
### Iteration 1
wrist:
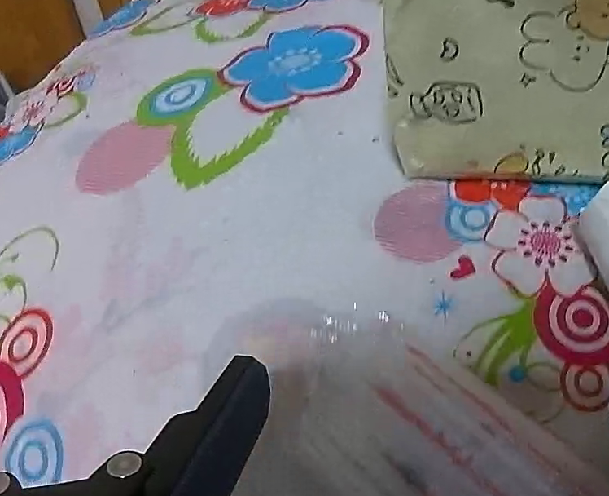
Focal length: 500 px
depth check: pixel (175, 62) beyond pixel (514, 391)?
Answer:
yes

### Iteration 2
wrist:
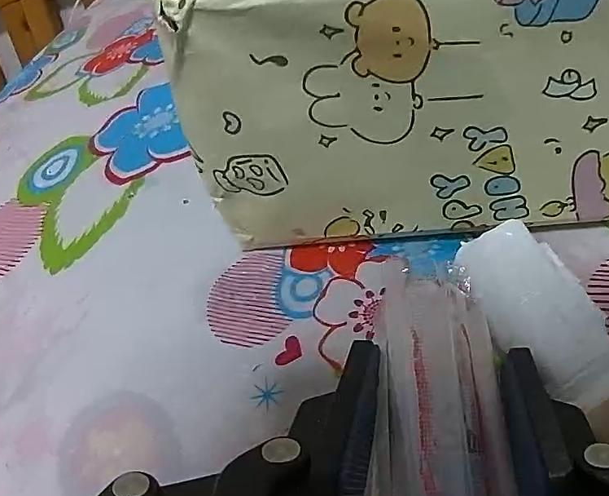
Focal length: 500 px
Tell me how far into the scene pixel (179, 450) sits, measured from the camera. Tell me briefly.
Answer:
Pixel (179, 450) sits about 137 millimetres away.
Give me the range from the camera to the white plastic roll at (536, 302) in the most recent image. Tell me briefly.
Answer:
Around 125 millimetres.
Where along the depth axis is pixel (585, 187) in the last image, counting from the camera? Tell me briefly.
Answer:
Roughly 139 millimetres.

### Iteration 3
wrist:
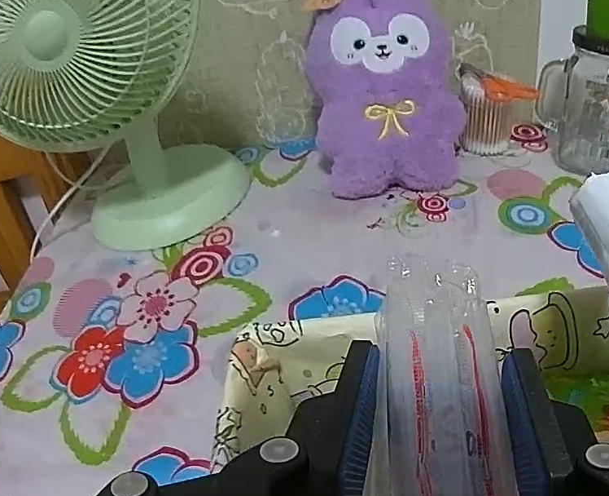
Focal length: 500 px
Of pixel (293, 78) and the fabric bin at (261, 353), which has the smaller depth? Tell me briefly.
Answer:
Pretty sure it's the fabric bin at (261, 353).
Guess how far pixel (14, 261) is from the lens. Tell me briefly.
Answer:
About 670 millimetres from the camera.

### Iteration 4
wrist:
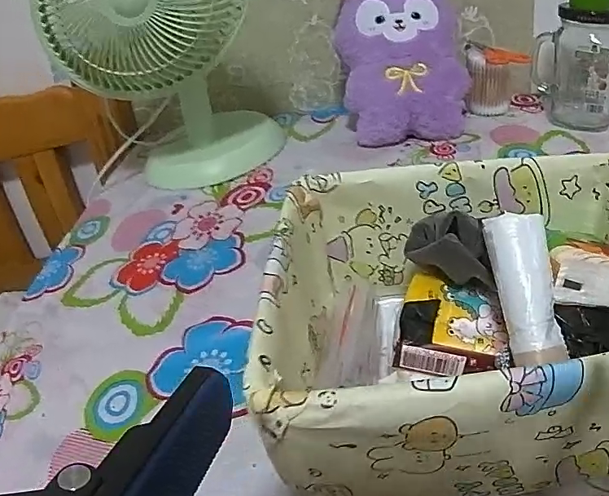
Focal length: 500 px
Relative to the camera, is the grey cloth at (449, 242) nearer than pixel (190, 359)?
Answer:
yes

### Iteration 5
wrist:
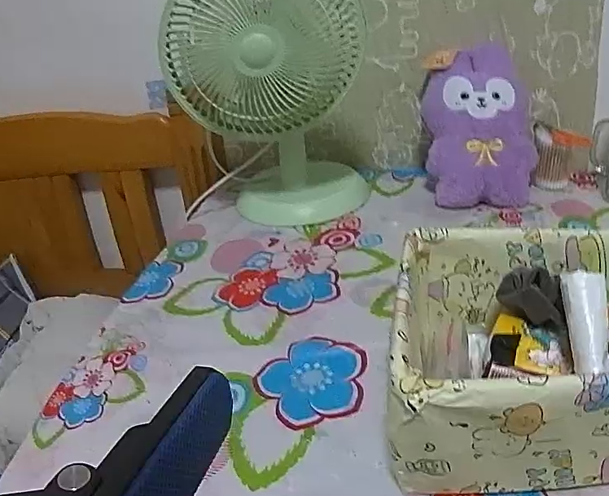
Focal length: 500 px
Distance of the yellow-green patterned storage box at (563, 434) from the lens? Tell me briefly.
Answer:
The depth is 211 millimetres.
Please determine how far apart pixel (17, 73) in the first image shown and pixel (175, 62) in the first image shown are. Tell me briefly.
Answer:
approx 735 millimetres
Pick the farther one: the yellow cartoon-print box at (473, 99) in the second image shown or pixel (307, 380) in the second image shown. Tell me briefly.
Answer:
Pixel (307, 380) in the second image shown sits farther back.
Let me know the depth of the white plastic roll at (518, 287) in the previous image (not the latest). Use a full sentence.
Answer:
The white plastic roll at (518, 287) in the previous image (not the latest) sits about 201 millimetres away.
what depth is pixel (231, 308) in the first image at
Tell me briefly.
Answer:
Maybe 164 millimetres.
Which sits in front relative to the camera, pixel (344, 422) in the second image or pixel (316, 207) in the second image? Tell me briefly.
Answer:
Pixel (344, 422) in the second image, it seems.
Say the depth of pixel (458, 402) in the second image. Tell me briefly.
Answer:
103 millimetres or so.
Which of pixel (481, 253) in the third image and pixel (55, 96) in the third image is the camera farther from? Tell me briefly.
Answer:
Pixel (481, 253) in the third image is deeper.
